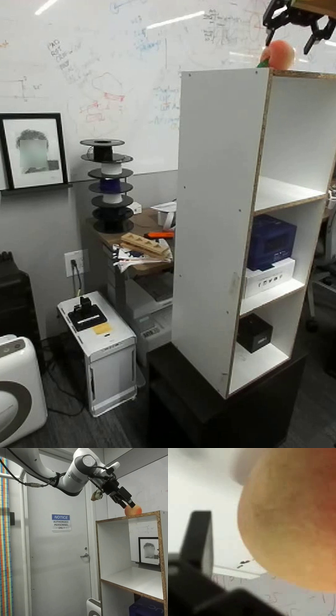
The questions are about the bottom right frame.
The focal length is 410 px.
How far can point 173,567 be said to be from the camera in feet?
0.372

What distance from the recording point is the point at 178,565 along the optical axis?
114mm

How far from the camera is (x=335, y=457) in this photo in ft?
0.580

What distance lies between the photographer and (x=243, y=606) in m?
0.091

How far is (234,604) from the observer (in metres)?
0.091

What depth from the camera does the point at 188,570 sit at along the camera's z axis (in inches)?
4.45

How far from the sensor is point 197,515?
14.9cm

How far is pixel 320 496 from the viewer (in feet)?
0.562
